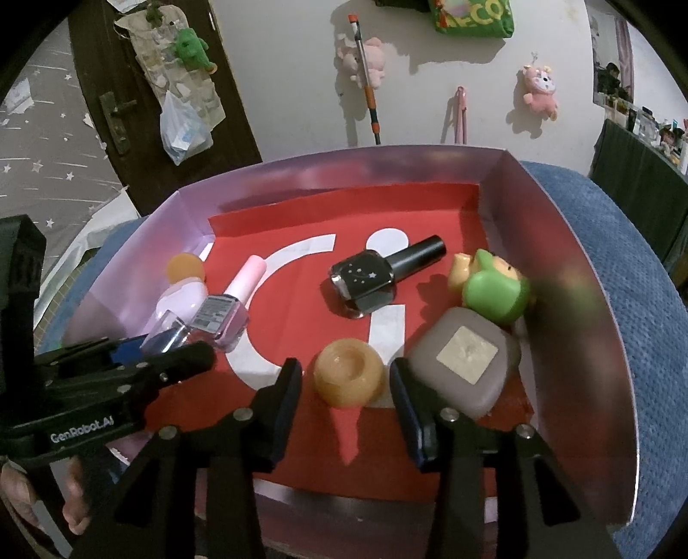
- In this image, is the point at <481, 174> over 100 mm away from the camera? Format: JSON
- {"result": true}
- The point at <465, 225> closer than 300 mm to the lens? Format: JSON
- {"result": true}
- I'd like the distance from the camera to the point at <416, 82>. I need it in millimeters. Format: JSON
- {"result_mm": 815}
- At what distance from the camera does the point at <426, 380> appear? I need it in millimeters. Format: JSON
- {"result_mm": 109}
- Farther one, the point at <487, 108> or the point at <225, 366>? Format: JSON
- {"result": "point at <487, 108>"}
- In the actual world, the point at <225, 366> is how far from the point at <465, 225>? I need it in millimeters. Format: JSON
- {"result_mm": 202}
- Distance of the point at <221, 324> from the lens? I need it in millimeters. Format: JSON
- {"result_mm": 154}
